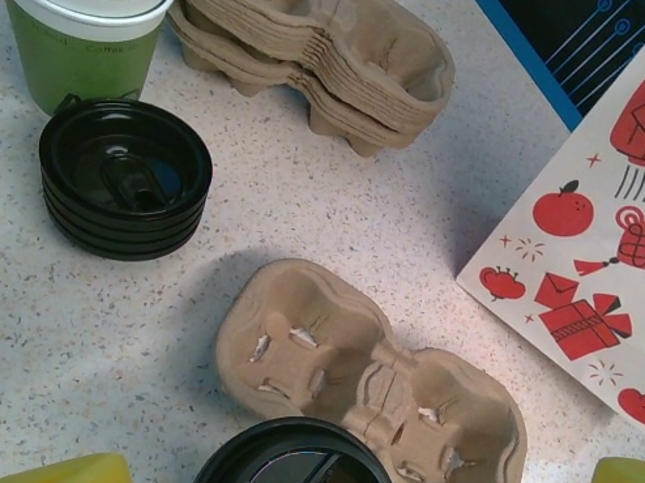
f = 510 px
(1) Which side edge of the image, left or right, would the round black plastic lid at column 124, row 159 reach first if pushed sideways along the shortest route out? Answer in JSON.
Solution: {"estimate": "left"}
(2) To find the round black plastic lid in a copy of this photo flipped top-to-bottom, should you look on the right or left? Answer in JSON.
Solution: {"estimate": "left"}
